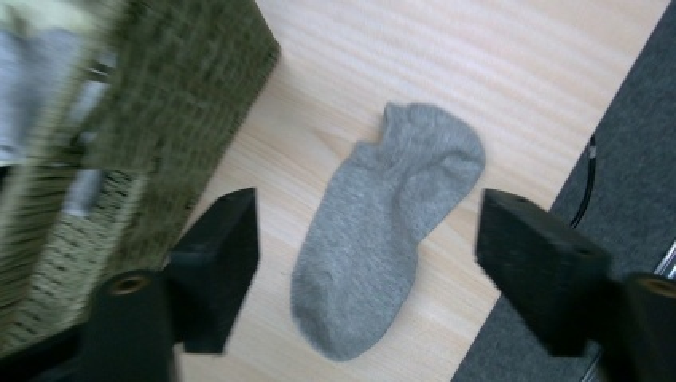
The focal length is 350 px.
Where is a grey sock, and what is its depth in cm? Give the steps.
Pixel: (404, 179)
Edge pixels: (308, 339), (444, 112)
Size in the image = sqrt((444 - 308)^2 + (339 - 112)^2) = 265 px
Actual size: about 15.5 cm
Depth = focal length * actual size / size in the image = 350 * 15.5 / 265 = 20.5 cm
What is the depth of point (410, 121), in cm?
20.0
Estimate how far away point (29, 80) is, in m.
0.162
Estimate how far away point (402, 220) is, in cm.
20.8
